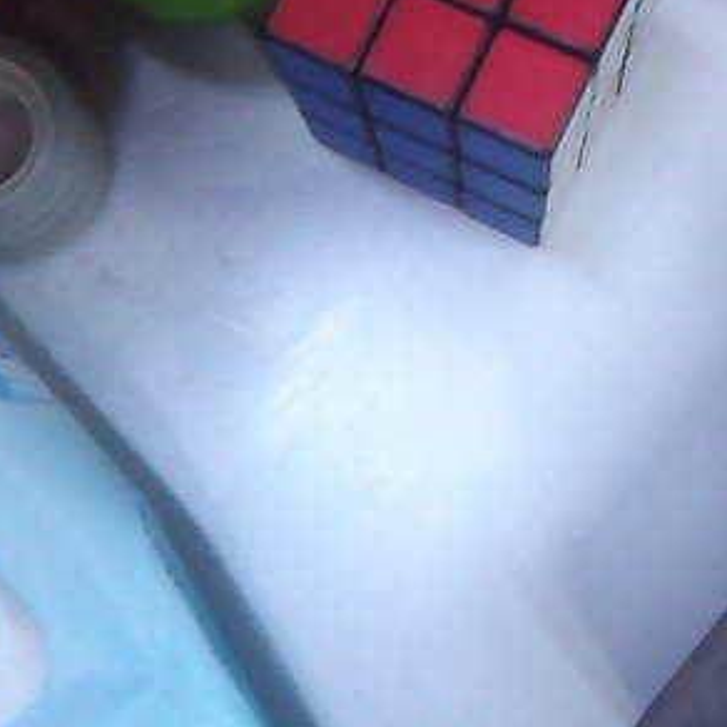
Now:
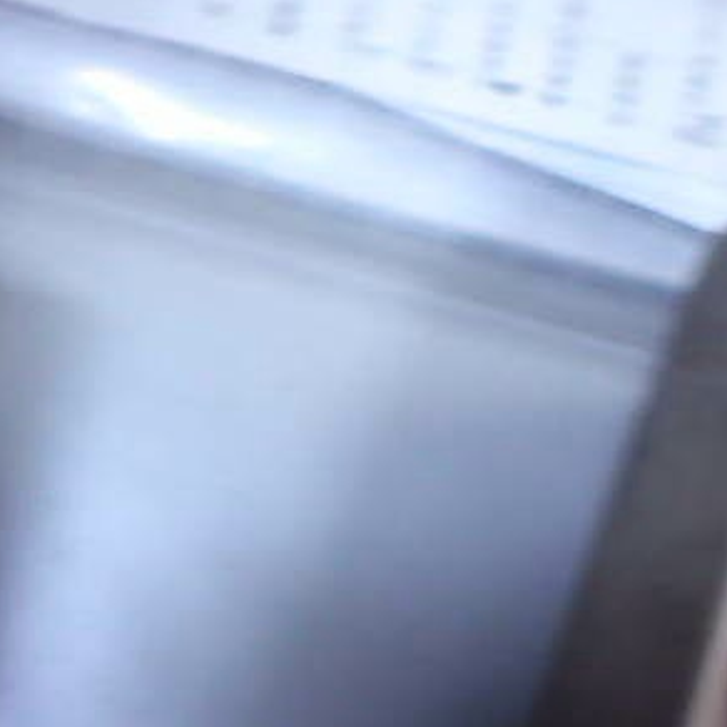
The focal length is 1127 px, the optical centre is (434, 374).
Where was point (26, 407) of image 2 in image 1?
[651, 105]
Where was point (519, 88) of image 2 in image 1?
out of view
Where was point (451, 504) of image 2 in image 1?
out of view
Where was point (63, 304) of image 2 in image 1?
[690, 47]
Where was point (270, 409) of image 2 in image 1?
out of view
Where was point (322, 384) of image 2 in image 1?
out of view
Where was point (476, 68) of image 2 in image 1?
out of view
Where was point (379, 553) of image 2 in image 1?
out of view
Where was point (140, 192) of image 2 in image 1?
out of view
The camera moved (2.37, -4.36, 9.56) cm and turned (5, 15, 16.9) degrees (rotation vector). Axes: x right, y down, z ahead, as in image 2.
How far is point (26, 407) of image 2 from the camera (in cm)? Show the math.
In image 1: (651, 105)
Lens distortion: small
Corrected for the turn = (651, 105) rotated by (-5, -15, -16.9) degrees = (285, 201)
Shift in x = 285 - 26 = 259 px
Pixels from centre = 285 - 434 = -149 px
Depth = (focal length * move right - pixels from centre * move ahead) / shift = (1127 * 2.37 - (-149) * 9.56) / 259 = (2670.99 - (-1424.44)) / 259 = 4095.43 / 259 = 15.8 cm
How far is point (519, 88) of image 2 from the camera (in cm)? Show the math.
In image 1: out of view, so can't triangulate
Depth ~ 16.9 cm
